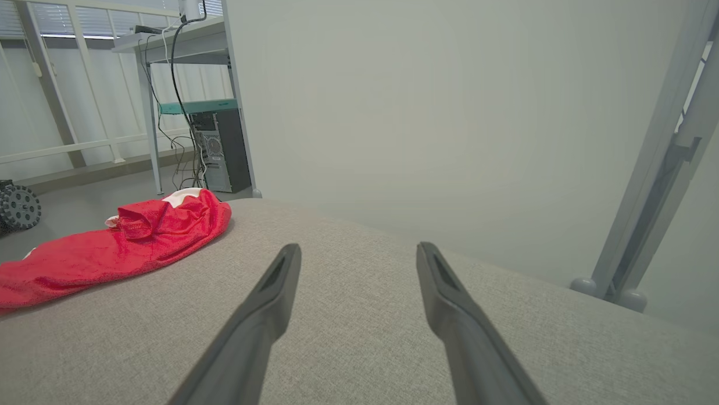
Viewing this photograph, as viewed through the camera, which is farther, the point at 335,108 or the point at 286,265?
the point at 335,108

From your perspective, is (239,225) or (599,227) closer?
(239,225)

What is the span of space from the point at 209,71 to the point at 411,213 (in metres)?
2.192

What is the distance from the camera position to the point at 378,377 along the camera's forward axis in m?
0.183

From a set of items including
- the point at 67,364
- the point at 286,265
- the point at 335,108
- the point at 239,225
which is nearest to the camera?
the point at 286,265

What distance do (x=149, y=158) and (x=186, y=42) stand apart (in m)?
1.304

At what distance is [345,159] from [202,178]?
4.423 ft

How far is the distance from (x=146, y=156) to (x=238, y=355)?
8.137ft

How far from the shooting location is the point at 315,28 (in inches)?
26.72

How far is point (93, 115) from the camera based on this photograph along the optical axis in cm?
172.8

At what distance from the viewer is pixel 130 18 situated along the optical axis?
1.717 meters

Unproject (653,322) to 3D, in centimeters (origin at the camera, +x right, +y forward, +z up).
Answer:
(26.4, 24.3, -10.6)

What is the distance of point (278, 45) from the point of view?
0.755 metres

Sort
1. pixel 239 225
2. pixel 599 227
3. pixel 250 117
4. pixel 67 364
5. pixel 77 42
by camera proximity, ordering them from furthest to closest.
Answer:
pixel 77 42 > pixel 250 117 > pixel 599 227 > pixel 239 225 > pixel 67 364

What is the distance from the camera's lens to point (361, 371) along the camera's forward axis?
0.613 feet

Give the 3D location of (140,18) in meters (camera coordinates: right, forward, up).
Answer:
(-1.327, 1.747, 1.112)

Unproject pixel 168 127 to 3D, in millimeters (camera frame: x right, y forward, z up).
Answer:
(-1431, 2151, 563)

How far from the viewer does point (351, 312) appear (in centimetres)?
24.0

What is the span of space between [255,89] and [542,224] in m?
0.807

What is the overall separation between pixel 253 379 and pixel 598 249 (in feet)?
2.008

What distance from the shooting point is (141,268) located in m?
0.297

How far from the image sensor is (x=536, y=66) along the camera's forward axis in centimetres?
47.1
